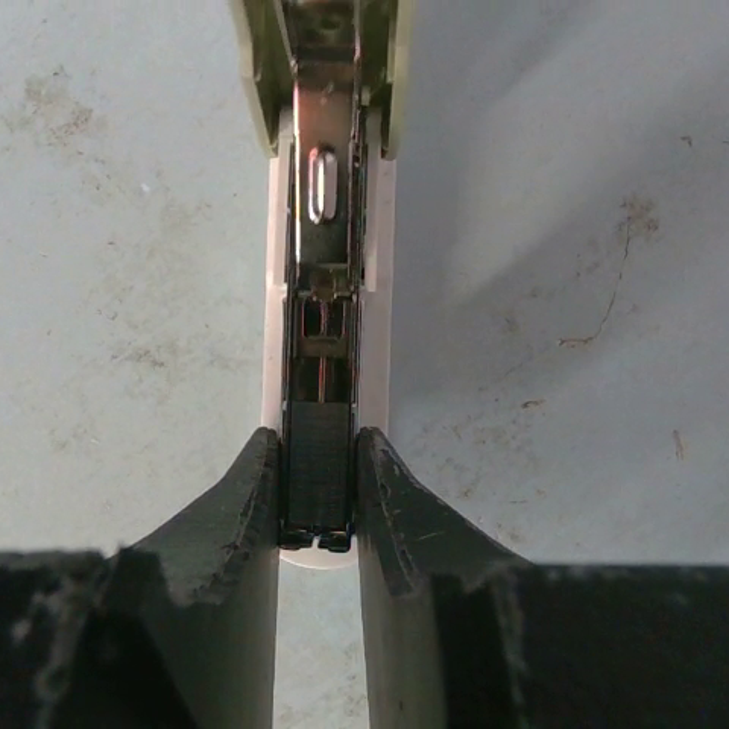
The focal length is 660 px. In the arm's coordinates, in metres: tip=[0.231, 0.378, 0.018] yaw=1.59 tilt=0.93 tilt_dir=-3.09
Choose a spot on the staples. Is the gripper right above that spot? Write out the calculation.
Staples: at (316, 467)
Spot straight below the gripper: (318, 444)
Gap right in the picture: about 0.001 m
Gap up in the picture: about -0.004 m
Picture right, in the arm's axes = (cos(yaw), sin(yaw)) = (cos(1.59), sin(1.59)) = (-0.019, 1.000)
Picture up, in the arm's axes = (-sin(yaw), cos(yaw)) = (-1.000, -0.019)
Move = gap right * picture right + gap up * picture up = 0.001 * (-0.019, 1.000) + (-0.004) * (-1.000, -0.019) = (0.004, 0.001) m
New position = tip + move = (0.231, 0.378) + (0.004, 0.001) = (0.235, 0.379) m
Length of the move = sqrt(0.004^2 + 0.001^2) = 0.004 m
Lined up (within 0.02 m)? 0.004 < 0.02, so yes
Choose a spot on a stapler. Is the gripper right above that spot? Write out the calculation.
Stapler: at (328, 230)
Spot straight below the gripper: (318, 444)
Gap right in the picture: about 0.004 m
Gap up in the picture: about 0.043 m
Picture right, in the arm's axes = (cos(yaw), sin(yaw)) = (cos(1.59), sin(1.59)) = (-0.019, 1.000)
Picture up, in the arm's axes = (-sin(yaw), cos(yaw)) = (-1.000, -0.019)
Move = gap right * picture right + gap up * picture up = 0.004 * (-0.019, 1.000) + 0.043 * (-1.000, -0.019) = (-0.043, 0.003) m
New position = tip + move = (0.231, 0.378) + (-0.043, 0.003) = (0.188, 0.381) m
Length of the move = sqrt((-0.043)^2 + 0.003^2) = 0.043 m
Lined up (within 0.02 m)? 0.043 >= 0.02, so no
